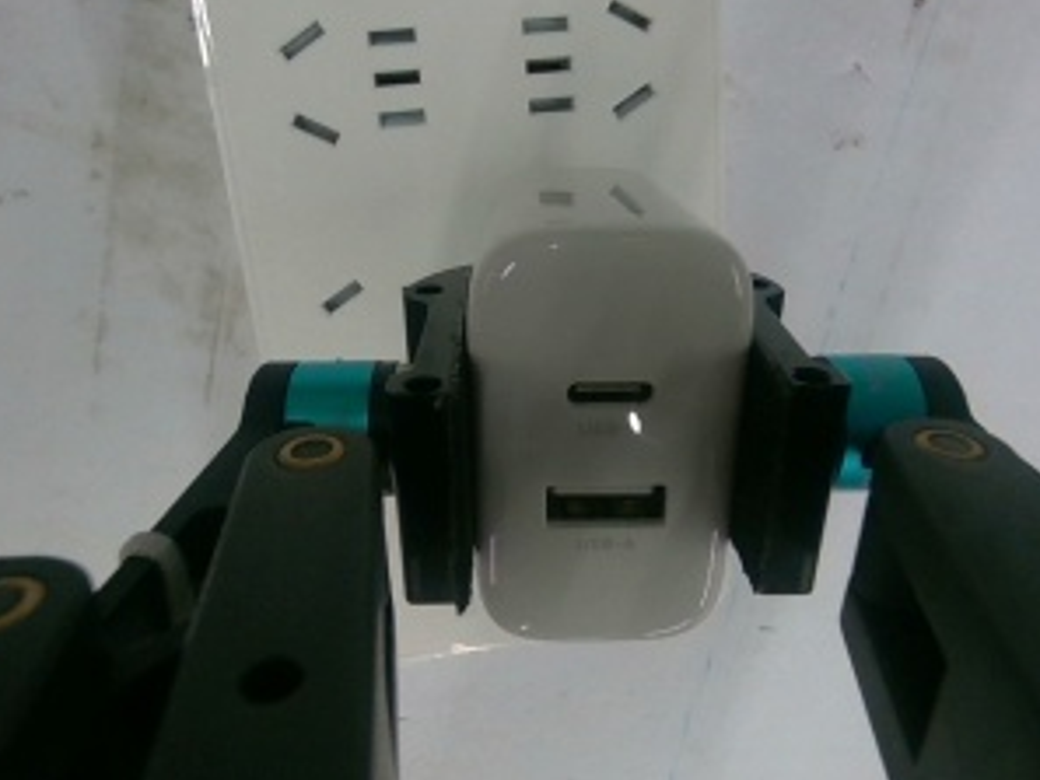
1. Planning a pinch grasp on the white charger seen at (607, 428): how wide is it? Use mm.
I'd put it at 26 millimeters.
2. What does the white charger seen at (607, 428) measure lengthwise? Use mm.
I'd put the white charger seen at (607, 428) at 44 millimeters.
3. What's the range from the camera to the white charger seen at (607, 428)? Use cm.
The camera is 7.7 centimeters from the white charger seen at (607, 428).
